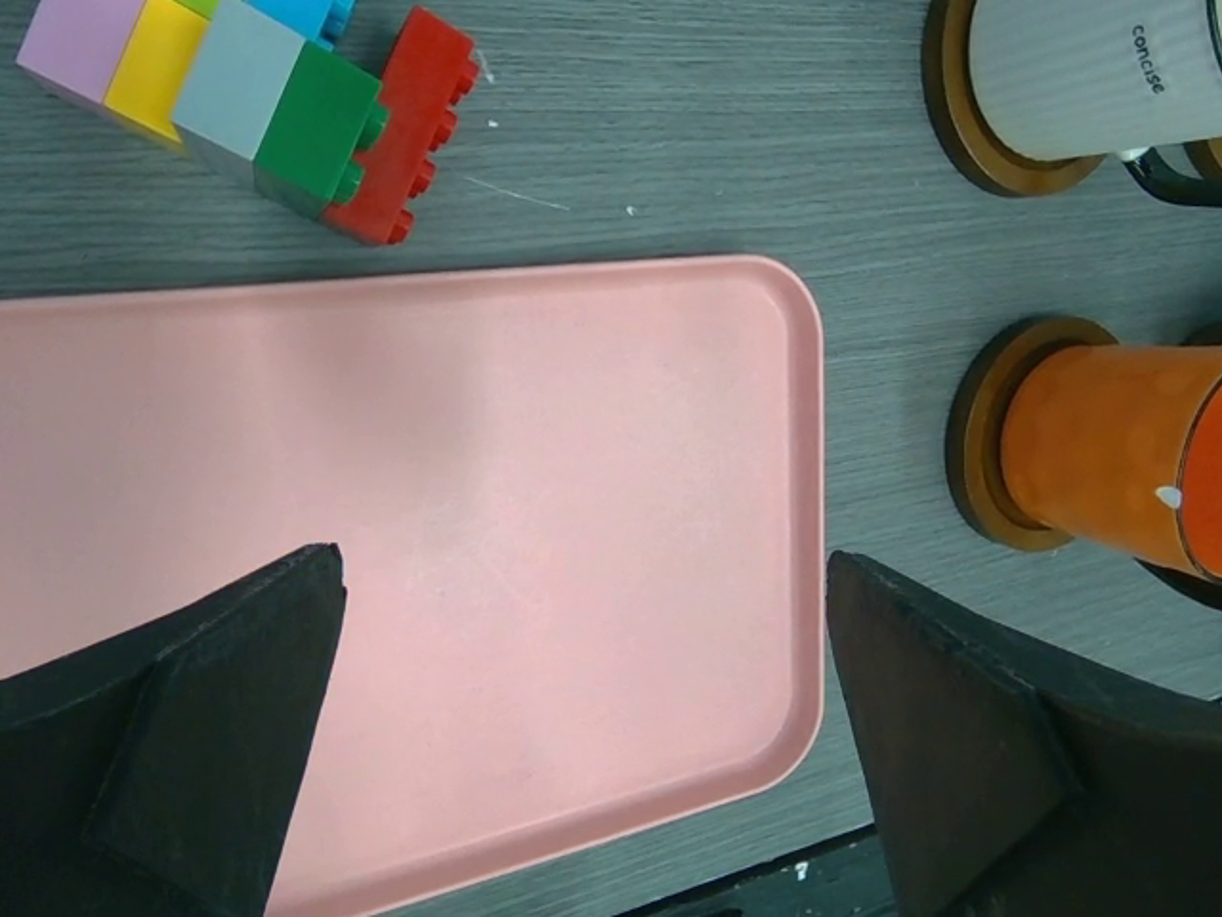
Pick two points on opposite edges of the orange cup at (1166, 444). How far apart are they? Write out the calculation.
True size ~ 8.3 cm
Opposite edges: (1163, 567), (1169, 349)
Apparent size = sqrt((1169 - 1163)**2 + (567 - 349)**2) = 218 px
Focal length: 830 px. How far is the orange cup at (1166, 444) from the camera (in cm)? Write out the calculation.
Distance from the camera = focal length * true size / apparent size = 830 * 8.3 / 218 = 31.6 cm
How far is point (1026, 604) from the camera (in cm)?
40.6
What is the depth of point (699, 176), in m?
0.301
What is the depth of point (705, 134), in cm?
29.9
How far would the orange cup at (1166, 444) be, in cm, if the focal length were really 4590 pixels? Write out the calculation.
Distance from the camera = focal length * true size / apparent size = 4590 * 8.3 / 218 = 174.8 cm
